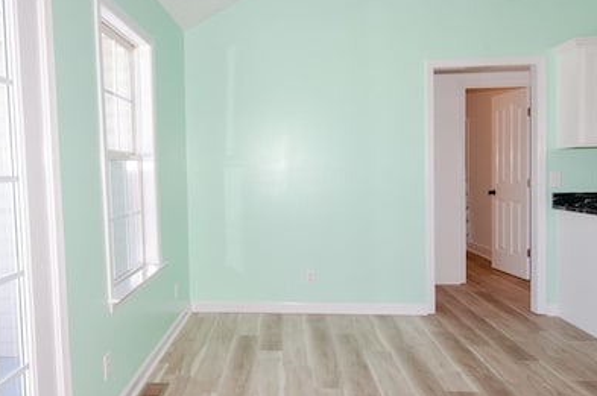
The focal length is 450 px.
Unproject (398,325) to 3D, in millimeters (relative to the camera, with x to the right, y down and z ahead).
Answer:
(810, 1067, 3924)

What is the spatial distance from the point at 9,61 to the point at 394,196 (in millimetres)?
3325

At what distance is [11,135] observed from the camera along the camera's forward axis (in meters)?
1.45

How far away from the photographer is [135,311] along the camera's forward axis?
2642 millimetres

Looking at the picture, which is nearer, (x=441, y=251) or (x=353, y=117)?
(x=353, y=117)

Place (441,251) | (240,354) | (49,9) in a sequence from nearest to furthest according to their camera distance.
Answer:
(49,9) < (240,354) < (441,251)

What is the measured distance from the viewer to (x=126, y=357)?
2458 millimetres

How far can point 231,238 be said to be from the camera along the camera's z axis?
415cm

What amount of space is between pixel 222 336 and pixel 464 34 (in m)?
3.31

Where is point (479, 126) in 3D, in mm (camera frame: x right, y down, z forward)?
(2457, -998, 6633)

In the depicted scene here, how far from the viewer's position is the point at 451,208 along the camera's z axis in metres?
5.10

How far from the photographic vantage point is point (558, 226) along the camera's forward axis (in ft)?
14.0

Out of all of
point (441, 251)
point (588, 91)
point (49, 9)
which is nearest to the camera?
point (49, 9)

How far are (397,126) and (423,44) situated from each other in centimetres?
75

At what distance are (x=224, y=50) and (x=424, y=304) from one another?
2918 mm

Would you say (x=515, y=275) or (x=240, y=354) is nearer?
(x=240, y=354)

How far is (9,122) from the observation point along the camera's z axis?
4.76 ft

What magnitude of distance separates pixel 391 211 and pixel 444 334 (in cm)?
110

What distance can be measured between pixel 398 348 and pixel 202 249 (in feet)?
6.18

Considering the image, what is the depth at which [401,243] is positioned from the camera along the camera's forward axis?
13.8 feet

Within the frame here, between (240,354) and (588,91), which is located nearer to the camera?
(240,354)

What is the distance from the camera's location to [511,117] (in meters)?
5.65

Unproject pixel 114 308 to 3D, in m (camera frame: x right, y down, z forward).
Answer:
(-0.99, 0.59, 2.29)
